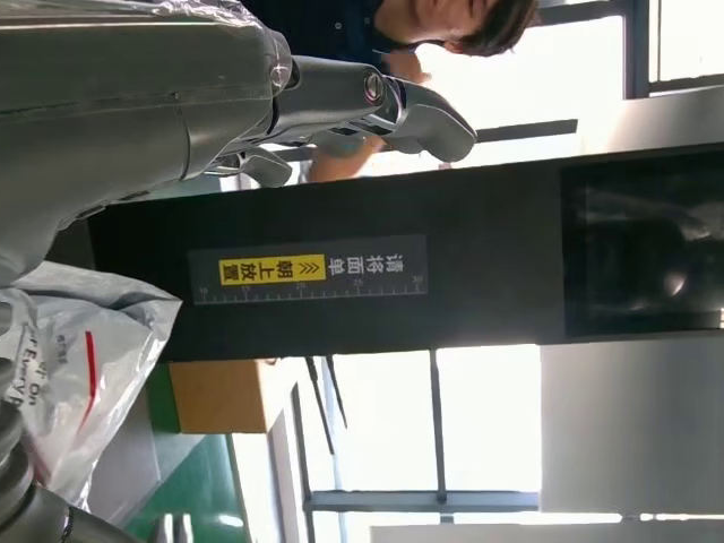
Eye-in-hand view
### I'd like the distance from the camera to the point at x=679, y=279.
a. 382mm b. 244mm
a

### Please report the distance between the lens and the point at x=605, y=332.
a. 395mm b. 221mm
a

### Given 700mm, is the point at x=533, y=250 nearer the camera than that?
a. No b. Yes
b

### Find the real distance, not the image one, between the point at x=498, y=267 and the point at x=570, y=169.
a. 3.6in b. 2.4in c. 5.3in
a

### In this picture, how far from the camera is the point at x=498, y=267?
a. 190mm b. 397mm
b

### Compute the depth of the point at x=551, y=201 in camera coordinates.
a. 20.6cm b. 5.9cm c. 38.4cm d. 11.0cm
c

